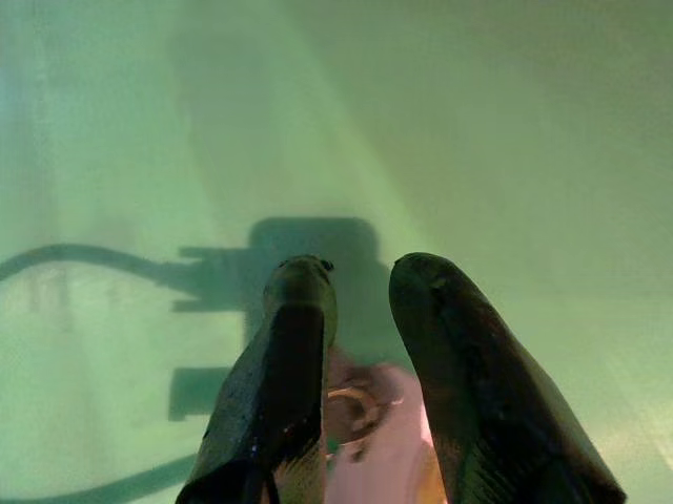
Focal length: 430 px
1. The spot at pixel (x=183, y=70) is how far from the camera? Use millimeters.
171 mm.
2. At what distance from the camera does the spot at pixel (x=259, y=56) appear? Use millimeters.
180 mm.
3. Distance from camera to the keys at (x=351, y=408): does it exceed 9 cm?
Yep.
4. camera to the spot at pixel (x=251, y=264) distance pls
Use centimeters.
13.9 cm.
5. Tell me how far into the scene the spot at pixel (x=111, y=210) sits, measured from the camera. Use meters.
0.141 m.
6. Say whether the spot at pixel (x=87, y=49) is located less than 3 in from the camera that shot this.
Nope.
